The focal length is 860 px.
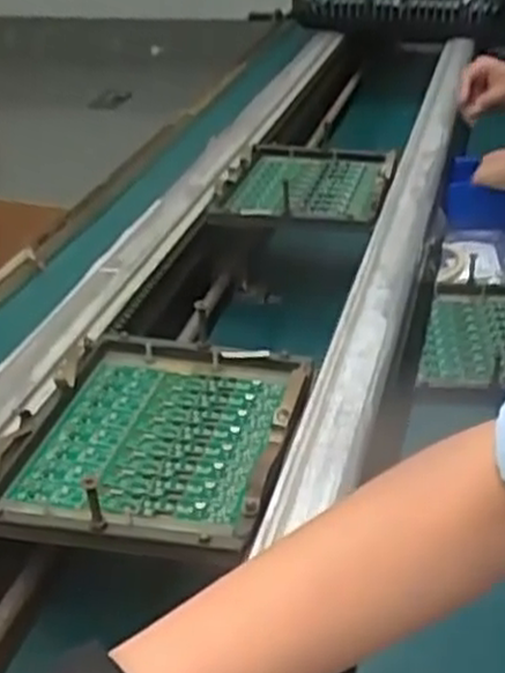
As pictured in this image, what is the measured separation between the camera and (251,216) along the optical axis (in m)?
0.913

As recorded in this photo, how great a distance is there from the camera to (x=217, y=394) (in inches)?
25.23

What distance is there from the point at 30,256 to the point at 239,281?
232mm

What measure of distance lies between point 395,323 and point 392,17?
1170 mm

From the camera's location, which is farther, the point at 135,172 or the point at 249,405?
the point at 135,172

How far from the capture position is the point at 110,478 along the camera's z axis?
564mm

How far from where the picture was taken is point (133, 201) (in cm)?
122.8

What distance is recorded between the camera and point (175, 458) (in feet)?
1.889

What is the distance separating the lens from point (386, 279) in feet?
2.540

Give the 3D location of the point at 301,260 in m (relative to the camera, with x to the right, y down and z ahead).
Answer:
(0.058, -0.086, 1.030)

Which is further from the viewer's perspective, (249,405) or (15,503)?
(249,405)

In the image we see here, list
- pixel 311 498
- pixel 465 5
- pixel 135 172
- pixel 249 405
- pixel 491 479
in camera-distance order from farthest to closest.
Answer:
pixel 465 5
pixel 135 172
pixel 249 405
pixel 311 498
pixel 491 479

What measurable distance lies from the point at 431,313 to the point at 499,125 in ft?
1.154

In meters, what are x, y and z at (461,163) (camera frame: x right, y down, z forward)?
(0.288, -0.233, 1.204)

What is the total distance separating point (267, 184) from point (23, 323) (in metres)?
0.311

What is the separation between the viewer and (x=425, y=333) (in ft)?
3.001

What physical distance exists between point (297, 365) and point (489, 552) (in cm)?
35.5

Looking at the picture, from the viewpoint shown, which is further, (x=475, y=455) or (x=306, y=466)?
(x=306, y=466)

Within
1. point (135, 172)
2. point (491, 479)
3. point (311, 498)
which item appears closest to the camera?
point (491, 479)

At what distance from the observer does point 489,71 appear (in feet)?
3.702

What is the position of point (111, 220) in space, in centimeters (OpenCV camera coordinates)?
(-18.1, -14.6, 115.5)

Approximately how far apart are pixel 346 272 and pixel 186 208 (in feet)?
0.728

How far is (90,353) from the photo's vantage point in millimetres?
678
